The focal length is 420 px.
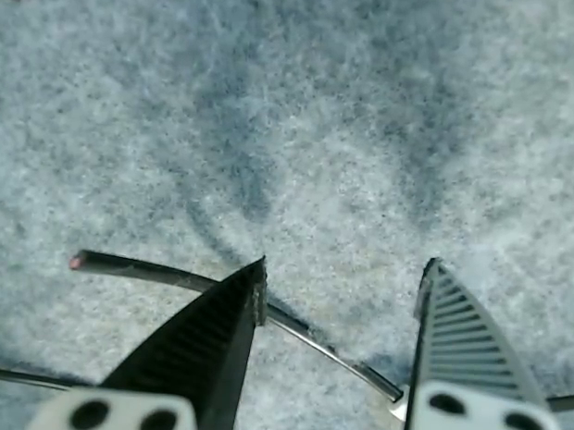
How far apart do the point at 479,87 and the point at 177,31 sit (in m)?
0.094

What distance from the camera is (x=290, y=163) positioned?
138 mm

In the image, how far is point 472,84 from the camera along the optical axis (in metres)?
0.131

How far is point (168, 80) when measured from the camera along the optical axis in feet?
0.422

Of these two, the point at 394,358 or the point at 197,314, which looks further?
the point at 394,358

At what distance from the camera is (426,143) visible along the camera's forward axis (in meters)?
0.136

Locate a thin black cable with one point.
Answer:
(298, 329)

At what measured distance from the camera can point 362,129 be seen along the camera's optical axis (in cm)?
13.5

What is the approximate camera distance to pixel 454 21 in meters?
0.125

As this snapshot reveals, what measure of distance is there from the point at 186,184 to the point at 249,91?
37 millimetres

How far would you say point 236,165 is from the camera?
13.8cm

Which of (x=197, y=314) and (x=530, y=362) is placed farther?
(x=530, y=362)

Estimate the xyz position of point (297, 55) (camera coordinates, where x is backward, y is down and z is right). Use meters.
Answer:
(-0.127, -0.048, 0.003)

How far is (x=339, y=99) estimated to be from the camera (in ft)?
0.432

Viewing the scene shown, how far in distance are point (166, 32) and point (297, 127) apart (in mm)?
48

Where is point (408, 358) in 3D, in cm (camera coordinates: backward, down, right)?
(-16.1, 5.5, 4.7)
